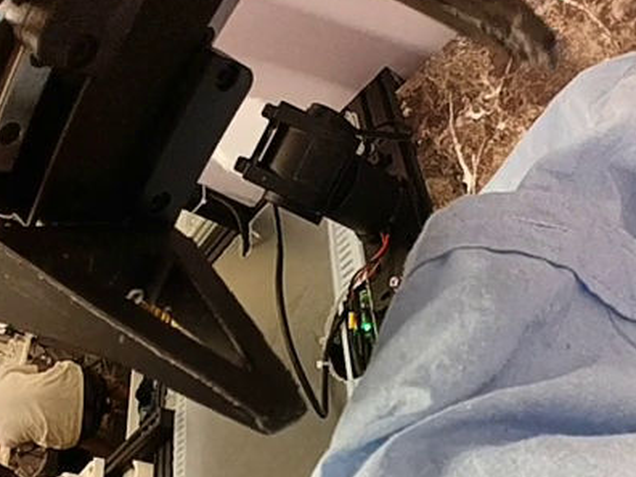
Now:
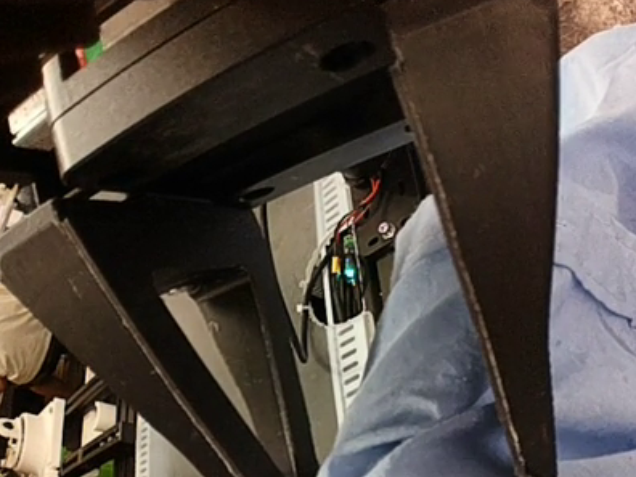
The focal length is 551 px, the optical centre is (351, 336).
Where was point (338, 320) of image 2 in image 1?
[356, 374]
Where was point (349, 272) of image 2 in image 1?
[365, 326]
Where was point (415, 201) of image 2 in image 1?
hidden
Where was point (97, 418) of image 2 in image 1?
[135, 476]
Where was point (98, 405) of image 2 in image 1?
[136, 464]
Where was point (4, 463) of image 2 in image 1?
out of view
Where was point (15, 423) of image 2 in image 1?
out of view
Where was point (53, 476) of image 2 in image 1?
out of view
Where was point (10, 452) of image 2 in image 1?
out of view
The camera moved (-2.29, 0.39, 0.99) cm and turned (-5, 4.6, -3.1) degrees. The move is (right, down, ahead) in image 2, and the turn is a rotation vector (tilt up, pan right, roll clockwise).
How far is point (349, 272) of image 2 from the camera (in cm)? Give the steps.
In image 1: (365, 326)
Lens distortion: small
Without the rotation = (365, 326) rotated by (5, -4.6, 3.1) degrees = (323, 277)
Shift in x = 323 − 349 = -26 px
Pixels from centre = 323 − 351 = -28 px
Depth = (focal length × move right − pixels from centre × move ahead) ÷ shift = (551 × (-2.29) − (-28) × 0.99) ÷ (-26) = (-1261.79 − (-27.72)) ÷ (-26) = -1234.07 ÷ (-26) = 47.5 cm
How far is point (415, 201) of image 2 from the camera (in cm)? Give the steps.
In image 1: hidden, so can't triangulate
Depth by eye ≈ 42.6 cm
